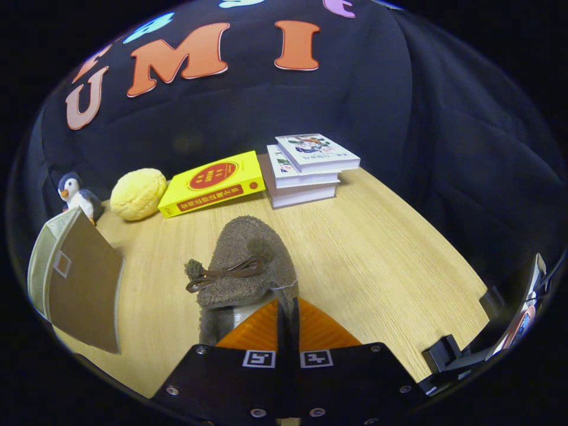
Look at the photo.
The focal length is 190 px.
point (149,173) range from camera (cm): 40.8
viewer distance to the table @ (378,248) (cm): 31.3
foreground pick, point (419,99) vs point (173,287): point (173,287)
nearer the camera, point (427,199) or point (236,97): point (236,97)
